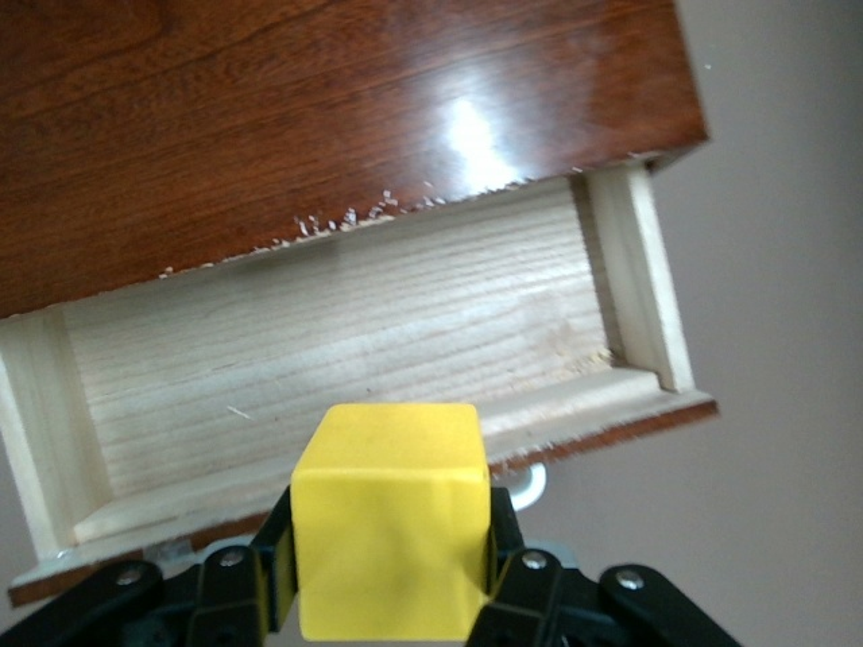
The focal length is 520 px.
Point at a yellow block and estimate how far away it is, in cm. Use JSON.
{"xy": [391, 519], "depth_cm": 12.9}
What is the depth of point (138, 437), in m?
0.29
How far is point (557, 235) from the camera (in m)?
0.31
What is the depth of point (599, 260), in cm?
30.9
